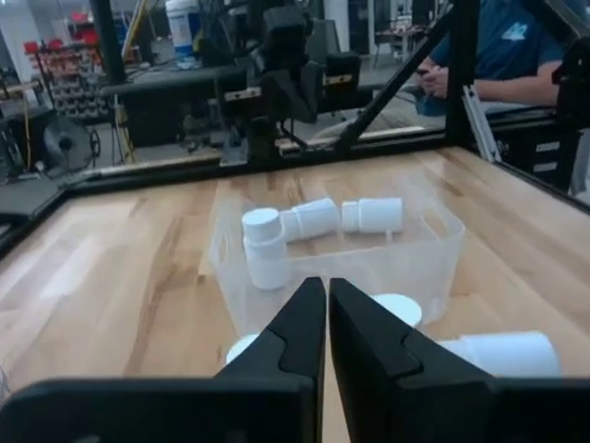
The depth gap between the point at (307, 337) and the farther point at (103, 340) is 24 cm.
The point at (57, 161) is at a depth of 320 cm.
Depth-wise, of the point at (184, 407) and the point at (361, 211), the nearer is the point at (184, 407).
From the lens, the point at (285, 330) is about 7 cm away.
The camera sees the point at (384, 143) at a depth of 73 cm.
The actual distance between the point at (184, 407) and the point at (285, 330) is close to 4 cm.
